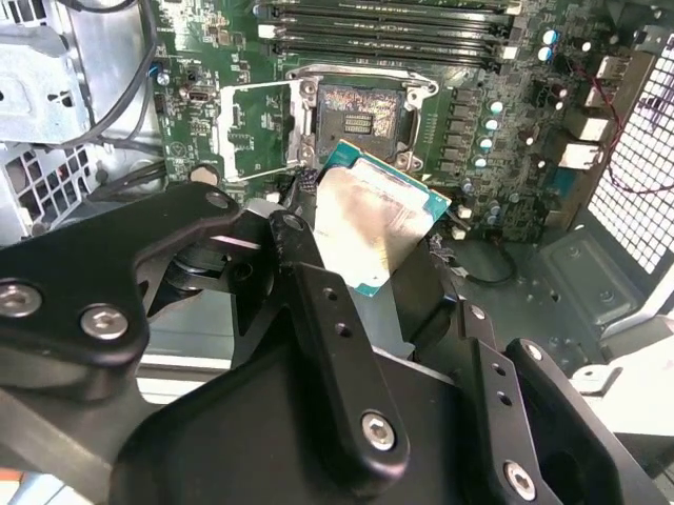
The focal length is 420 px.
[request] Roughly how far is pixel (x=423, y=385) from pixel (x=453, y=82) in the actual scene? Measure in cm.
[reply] 25 centimetres
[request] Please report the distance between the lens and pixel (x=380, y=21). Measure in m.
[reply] 0.26 metres
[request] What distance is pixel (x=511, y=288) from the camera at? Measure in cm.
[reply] 30 centimetres
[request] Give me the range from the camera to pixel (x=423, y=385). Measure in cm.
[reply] 9 centimetres
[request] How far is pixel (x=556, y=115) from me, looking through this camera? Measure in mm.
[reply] 288 millimetres
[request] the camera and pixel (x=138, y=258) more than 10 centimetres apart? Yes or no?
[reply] no
